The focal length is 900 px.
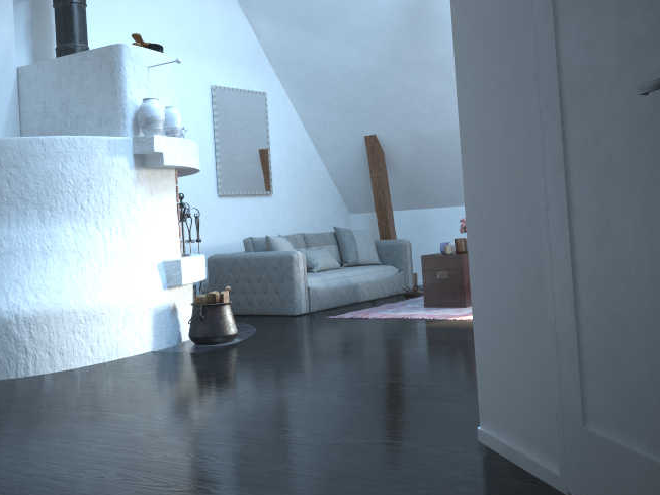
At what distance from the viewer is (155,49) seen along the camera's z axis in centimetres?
700

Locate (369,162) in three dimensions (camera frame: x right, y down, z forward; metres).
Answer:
(0.48, -1.02, 10.79)

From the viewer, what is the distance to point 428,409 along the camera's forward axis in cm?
410

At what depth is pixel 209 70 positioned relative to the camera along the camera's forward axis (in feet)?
31.2

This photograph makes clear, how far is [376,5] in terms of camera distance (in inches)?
368

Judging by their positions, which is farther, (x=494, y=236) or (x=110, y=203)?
(x=110, y=203)

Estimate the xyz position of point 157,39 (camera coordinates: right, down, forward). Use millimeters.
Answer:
(-1736, -2089, 8859)

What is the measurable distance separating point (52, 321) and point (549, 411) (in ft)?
12.6

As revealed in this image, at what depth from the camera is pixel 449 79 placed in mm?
9694

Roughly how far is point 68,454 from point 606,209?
233cm

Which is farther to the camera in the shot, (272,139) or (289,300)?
(272,139)

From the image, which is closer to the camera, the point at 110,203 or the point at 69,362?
the point at 69,362

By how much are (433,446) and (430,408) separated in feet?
2.24

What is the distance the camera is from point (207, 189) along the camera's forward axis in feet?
30.9

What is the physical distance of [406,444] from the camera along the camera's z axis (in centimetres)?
349

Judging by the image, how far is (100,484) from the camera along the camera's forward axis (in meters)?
3.14

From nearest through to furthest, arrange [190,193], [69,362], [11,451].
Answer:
1. [11,451]
2. [69,362]
3. [190,193]

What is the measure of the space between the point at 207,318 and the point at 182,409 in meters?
2.41

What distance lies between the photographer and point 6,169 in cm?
601

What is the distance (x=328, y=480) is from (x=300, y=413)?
1.09m

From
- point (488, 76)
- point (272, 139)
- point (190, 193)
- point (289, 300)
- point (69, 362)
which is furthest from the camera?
point (272, 139)

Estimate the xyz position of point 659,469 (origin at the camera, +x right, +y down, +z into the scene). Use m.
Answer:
(0.79, 0.53, 2.26)

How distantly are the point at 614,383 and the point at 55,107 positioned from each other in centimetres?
556
